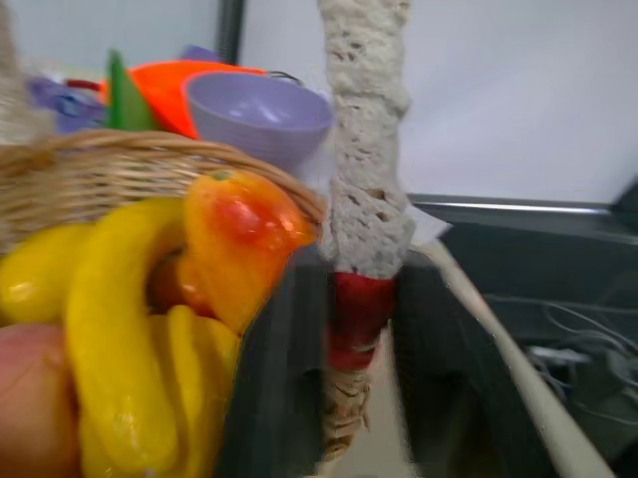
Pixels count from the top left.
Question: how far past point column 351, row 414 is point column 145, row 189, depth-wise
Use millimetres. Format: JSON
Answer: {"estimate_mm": 96}

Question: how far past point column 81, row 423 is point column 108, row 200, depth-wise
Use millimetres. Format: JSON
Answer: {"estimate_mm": 80}

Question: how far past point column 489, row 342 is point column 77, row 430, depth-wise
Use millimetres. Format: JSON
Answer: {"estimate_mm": 65}

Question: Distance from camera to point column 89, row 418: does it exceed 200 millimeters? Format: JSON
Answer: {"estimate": false}

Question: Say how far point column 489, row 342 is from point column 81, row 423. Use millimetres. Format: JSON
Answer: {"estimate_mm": 133}

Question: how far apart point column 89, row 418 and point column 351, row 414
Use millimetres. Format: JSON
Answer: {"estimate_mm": 84}

